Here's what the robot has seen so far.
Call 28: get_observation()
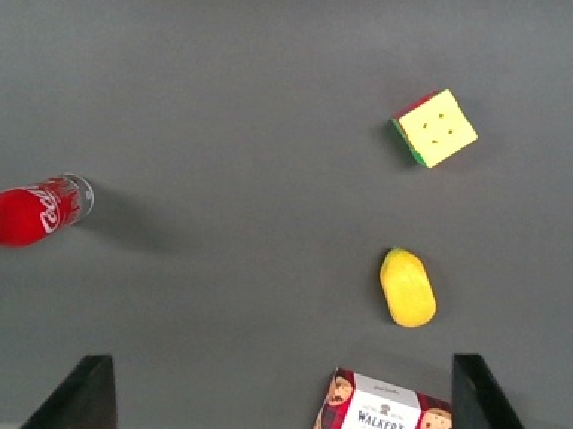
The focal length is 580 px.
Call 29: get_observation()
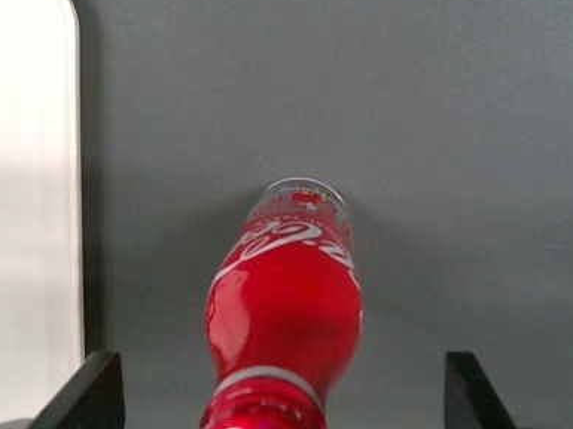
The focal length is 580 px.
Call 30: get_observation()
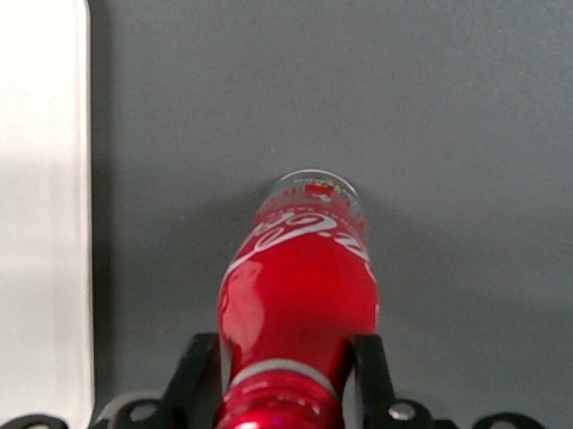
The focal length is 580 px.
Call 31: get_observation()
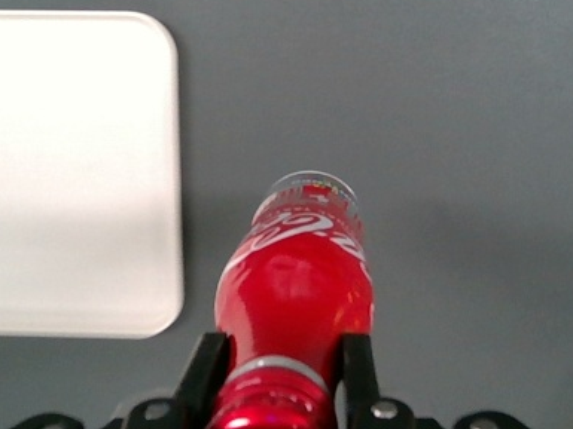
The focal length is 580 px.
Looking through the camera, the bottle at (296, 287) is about 16.4 cm away.
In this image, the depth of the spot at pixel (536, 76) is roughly 43.3 cm.
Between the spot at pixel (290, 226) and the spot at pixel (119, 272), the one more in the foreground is the spot at pixel (290, 226).
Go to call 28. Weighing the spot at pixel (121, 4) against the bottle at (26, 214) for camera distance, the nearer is the bottle at (26, 214).
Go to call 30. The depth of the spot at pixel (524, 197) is 28.1 cm.
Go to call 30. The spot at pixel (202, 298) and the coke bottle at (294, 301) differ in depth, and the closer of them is the coke bottle at (294, 301).
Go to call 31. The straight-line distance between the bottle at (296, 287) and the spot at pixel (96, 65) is 34.2 cm.
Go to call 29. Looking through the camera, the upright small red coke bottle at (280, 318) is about 15.9 cm away.
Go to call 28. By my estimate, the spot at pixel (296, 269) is 62.3 cm from the camera.
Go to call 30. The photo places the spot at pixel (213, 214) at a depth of 28.9 cm.
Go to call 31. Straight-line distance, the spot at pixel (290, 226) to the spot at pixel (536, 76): 32.9 cm.
